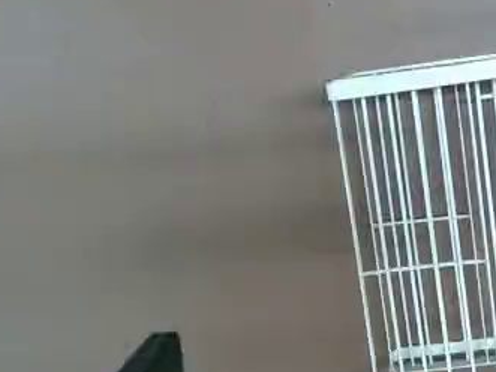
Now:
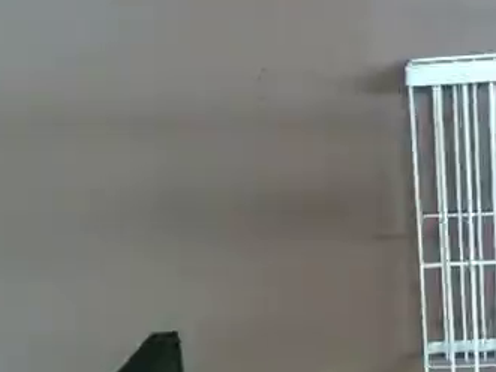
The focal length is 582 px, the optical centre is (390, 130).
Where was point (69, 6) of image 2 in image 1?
[15, 40]
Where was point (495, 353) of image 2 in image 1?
[442, 357]
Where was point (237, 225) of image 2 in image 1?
[185, 243]
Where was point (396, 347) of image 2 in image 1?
[345, 355]
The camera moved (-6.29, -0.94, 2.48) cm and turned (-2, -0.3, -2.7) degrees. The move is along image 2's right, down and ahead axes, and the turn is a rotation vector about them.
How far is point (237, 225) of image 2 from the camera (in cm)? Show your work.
Match in image 1: (185, 243)
Lens distortion: small
With the camera's turn undone = (185, 243) rotated by (2, 0.3, 2.7) degrees = (185, 212)
Shift in x = 185 - 237 = -52 px
Pixels from centre = 185 - 390 = -205 px
Depth = (focal length × move right - pixels from centre × move ahead) / shift = (582 × (-6.29) - (-205) × 2.48) / (-52) = (-3660.78 - (-508.4)) / (-52) = -3152.38 / (-52) = 60.6 cm
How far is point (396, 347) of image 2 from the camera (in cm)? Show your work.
Match in image 1: (345, 355)
Lens distortion: small
With the camera's turn undone = (345, 355) rotated by (2, 0.3, 2.7) degrees = (339, 330)
Shift in x = 339 - 396 = -57 px
Pixels from centre = 339 - 390 = -51 px
Depth = (focal length × move right - pixels from centre × move ahead) / shift = (582 × (-6.29) - (-51) × 2.48) / (-57) = (-3660.78 - (-126.48)) / (-57) = -3534.3 / (-57) = 62.0 cm
